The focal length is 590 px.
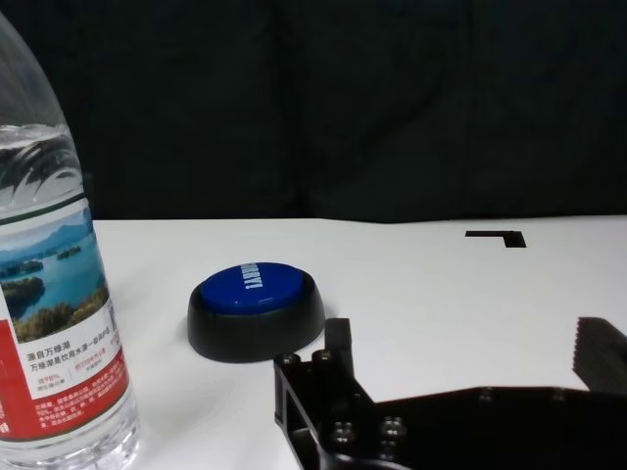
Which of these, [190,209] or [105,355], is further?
[190,209]

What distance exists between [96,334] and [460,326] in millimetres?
218

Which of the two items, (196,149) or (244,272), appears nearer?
(244,272)

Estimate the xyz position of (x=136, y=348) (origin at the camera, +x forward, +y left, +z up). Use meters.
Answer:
(0.374, 0.117, -0.066)

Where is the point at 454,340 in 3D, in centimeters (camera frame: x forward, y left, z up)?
(35.3, -7.8, -5.8)

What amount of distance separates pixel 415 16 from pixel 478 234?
0.193 meters

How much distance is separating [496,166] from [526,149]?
0.029m

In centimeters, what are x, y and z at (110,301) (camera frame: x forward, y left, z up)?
(25.7, 9.1, -2.5)

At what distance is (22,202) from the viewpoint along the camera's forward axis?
0.209 meters

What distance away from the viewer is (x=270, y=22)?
0.544 metres

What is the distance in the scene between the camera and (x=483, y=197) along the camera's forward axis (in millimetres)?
543

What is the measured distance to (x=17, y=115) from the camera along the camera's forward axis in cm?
20.6

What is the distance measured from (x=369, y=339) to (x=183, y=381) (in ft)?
0.367

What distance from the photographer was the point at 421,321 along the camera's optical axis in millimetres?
379

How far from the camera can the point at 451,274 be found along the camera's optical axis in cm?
44.5

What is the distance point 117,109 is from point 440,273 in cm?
35.5

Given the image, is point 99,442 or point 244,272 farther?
point 244,272

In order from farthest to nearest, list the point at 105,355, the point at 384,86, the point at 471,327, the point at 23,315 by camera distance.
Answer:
the point at 384,86, the point at 471,327, the point at 105,355, the point at 23,315

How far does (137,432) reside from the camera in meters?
0.277

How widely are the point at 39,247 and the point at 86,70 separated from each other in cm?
40.7

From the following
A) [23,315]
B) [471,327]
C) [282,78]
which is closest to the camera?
[23,315]

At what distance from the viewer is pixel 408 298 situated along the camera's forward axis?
0.412m

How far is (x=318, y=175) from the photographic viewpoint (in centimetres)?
59.0
